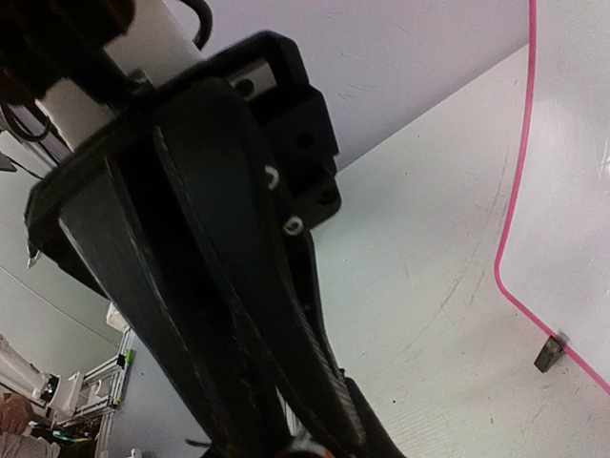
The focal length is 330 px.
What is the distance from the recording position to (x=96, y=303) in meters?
1.467

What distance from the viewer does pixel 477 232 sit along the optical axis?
348mm

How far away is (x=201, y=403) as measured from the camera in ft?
0.177

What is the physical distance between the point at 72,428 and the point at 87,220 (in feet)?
3.501

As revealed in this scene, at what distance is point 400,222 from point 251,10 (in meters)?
0.421

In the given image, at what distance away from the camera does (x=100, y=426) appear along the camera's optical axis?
1.948ft

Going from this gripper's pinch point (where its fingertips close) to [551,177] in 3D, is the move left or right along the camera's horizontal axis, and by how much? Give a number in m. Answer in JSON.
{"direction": "right", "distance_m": 0.183}

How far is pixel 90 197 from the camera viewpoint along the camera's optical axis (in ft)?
0.214

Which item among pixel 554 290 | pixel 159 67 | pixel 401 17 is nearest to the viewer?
pixel 159 67

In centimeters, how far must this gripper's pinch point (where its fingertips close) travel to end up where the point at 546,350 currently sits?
21.8

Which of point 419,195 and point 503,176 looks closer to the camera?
point 503,176

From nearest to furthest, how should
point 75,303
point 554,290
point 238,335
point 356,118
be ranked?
point 238,335 → point 554,290 → point 356,118 → point 75,303

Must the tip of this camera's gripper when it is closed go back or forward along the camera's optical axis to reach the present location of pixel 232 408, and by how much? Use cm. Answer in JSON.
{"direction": "back", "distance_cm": 3.9}

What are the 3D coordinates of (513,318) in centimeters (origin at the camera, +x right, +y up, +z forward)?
(20.4, -8.5, 25.9)

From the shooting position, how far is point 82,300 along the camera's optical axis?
1427mm

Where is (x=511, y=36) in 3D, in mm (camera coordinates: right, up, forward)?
(440, 397, 499)

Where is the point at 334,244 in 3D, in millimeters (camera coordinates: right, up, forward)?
(55, -24, 508)

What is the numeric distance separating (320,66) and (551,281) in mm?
494

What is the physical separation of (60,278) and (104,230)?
174.6 centimetres

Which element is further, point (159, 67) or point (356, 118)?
point (356, 118)

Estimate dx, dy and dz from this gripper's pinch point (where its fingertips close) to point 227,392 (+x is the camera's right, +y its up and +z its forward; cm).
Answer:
(-1.6, 2.1, -3.9)

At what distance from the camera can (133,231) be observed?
0.062m

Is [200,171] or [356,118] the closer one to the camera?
[200,171]

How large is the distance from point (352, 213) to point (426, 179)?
0.436 ft

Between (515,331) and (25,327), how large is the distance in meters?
2.043

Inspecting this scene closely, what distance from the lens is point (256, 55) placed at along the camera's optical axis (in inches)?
3.28

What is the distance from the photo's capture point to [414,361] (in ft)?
0.994
